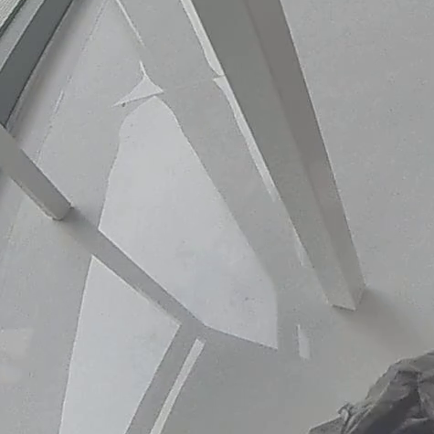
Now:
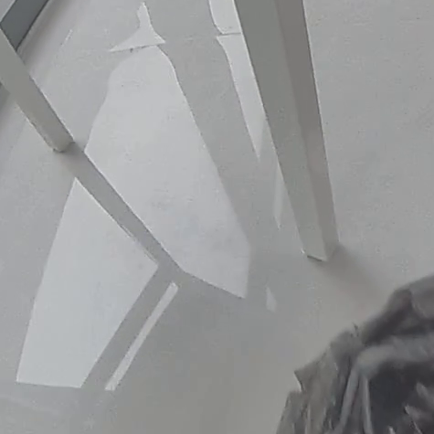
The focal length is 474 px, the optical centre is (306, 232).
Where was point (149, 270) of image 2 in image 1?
[171, 329]
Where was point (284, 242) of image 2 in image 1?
[306, 292]
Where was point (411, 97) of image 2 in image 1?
[422, 117]
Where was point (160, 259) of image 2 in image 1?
[181, 316]
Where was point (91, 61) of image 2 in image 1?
[85, 122]
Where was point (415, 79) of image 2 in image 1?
[424, 98]
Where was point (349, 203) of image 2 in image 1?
[371, 240]
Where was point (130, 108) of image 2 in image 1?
[128, 166]
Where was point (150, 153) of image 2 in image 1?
[153, 212]
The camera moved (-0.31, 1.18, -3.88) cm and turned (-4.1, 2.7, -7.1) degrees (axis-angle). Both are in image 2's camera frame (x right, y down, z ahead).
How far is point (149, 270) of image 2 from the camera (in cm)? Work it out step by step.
Match in image 1: (171, 329)
Lens distortion: too large to triangulate
Estimated depth ≈ 44.7 cm
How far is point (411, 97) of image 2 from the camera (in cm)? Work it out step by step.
Match in image 1: (422, 117)
Lens distortion: too large to triangulate
Estimated depth ≈ 51.4 cm
